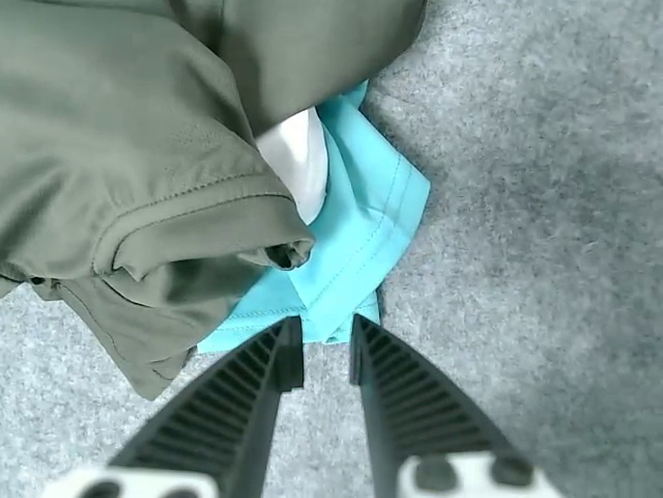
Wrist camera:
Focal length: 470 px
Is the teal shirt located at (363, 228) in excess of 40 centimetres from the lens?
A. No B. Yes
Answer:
A
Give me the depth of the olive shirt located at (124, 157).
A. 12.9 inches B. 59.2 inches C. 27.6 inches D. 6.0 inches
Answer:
D
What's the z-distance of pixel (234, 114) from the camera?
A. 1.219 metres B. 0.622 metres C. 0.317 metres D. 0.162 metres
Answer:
D
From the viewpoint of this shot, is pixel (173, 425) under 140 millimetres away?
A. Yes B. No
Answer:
A
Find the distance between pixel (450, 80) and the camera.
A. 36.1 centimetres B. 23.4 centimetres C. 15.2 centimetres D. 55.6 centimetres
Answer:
B
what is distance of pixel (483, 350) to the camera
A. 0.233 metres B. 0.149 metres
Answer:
A
